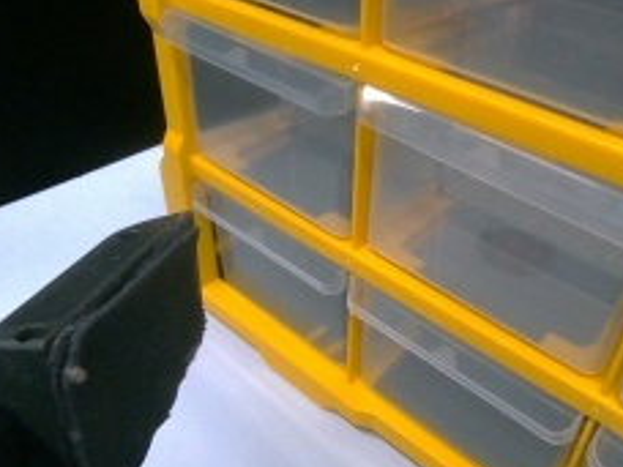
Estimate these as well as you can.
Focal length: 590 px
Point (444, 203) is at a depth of 226 millimeters.
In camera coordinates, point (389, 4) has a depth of 206 millimeters.
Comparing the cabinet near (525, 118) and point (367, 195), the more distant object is point (367, 195).
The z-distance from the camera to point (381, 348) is 299 millimeters.
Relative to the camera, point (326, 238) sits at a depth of 281 millimeters.
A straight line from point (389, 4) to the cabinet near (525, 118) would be 66 millimeters long.
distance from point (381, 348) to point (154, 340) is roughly 227 millimeters
